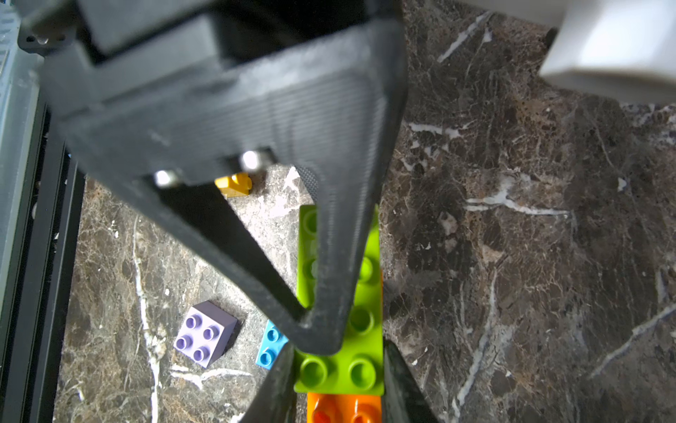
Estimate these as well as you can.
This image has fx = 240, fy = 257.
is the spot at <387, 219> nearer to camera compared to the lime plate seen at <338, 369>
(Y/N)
N

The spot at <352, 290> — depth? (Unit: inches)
2 in

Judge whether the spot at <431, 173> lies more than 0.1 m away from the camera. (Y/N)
Y

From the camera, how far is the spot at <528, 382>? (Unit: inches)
7 in

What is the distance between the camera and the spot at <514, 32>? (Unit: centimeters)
19 cm

